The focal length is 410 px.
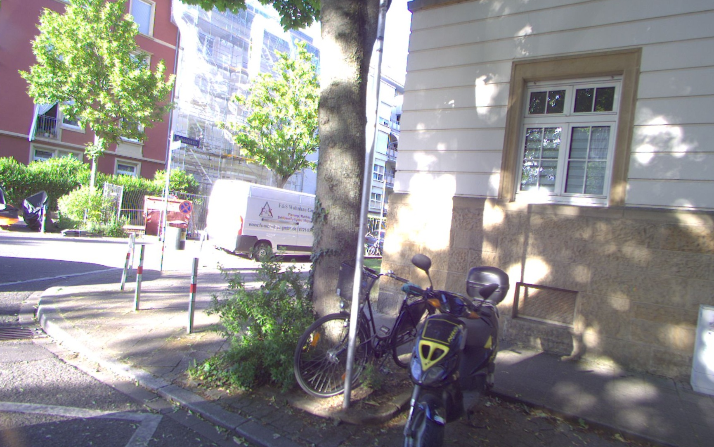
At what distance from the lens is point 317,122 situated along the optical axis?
4172mm

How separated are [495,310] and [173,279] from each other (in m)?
6.98

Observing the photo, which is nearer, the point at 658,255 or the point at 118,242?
the point at 658,255

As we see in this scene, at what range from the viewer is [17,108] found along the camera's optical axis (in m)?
21.9

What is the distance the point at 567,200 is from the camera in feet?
18.8

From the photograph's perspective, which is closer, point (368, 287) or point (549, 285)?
point (368, 287)

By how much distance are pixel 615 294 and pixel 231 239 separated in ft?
35.0

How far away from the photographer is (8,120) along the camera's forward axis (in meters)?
21.7

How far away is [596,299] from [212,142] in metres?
29.1

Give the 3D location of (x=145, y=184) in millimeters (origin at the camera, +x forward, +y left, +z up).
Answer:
(22711, 11627, 2058)

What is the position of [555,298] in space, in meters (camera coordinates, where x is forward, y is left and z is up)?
(5.68, -2.81, -1.02)

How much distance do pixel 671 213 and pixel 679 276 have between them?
0.74 metres

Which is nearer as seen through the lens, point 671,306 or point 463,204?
point 671,306

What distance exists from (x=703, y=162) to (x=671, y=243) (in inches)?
38.7

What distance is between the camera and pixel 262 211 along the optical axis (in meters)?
13.2

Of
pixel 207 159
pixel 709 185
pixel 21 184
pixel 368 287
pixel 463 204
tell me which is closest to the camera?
pixel 368 287

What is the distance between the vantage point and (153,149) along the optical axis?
88.7 feet

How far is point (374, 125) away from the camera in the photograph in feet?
10.6

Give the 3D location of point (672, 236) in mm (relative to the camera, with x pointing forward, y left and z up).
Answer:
(4842, -3817, -157)

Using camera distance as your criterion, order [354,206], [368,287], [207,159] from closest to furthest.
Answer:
[368,287], [354,206], [207,159]

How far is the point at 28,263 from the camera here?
8.73 m

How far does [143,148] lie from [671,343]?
2855 centimetres

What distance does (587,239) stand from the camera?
5314 millimetres
